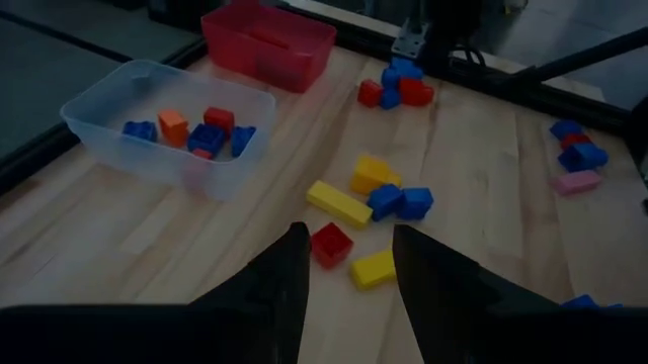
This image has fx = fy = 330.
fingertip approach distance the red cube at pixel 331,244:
17.9 cm
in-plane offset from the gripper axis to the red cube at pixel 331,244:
0.6 cm to the left / 10.5 cm down
